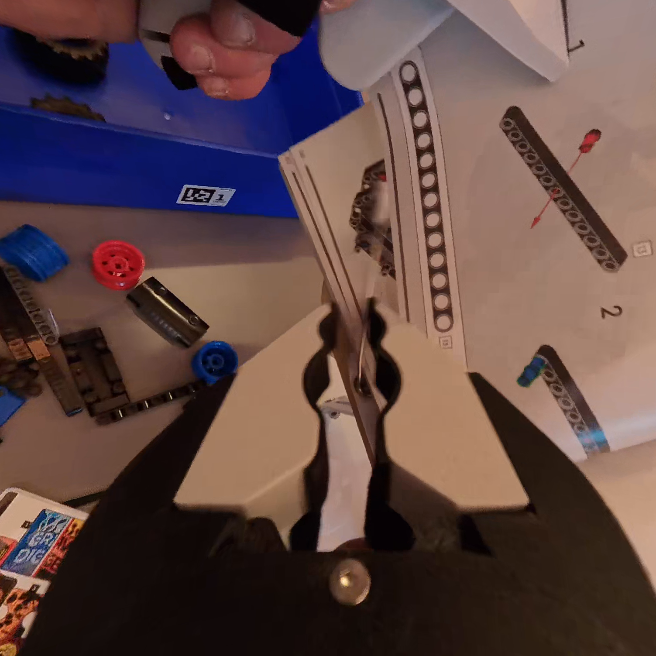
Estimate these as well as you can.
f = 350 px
the spot at pixel column 91, row 601 distance to camera: 0.052 metres
the spot at pixel column 567, row 584 camera range: 0.049 metres
the spot at pixel column 528, row 219 camera depth: 0.117 metres
